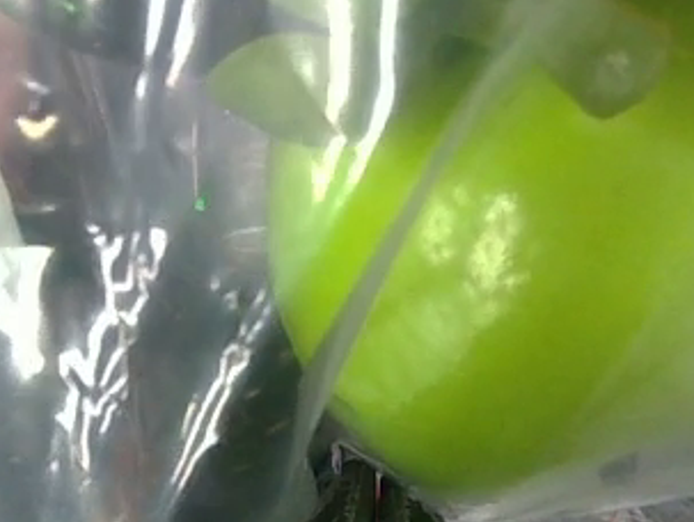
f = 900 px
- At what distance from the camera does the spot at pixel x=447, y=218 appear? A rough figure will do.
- 4 inches
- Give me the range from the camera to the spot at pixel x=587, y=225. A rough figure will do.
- 4 inches
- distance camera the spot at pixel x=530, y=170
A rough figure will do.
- 4 inches
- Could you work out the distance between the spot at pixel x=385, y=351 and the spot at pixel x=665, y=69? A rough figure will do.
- 2 inches
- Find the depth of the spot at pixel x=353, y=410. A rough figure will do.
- 5 inches
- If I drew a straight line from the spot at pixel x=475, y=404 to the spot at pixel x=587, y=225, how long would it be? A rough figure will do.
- 1 inch
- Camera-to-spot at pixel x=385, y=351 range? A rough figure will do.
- 5 inches
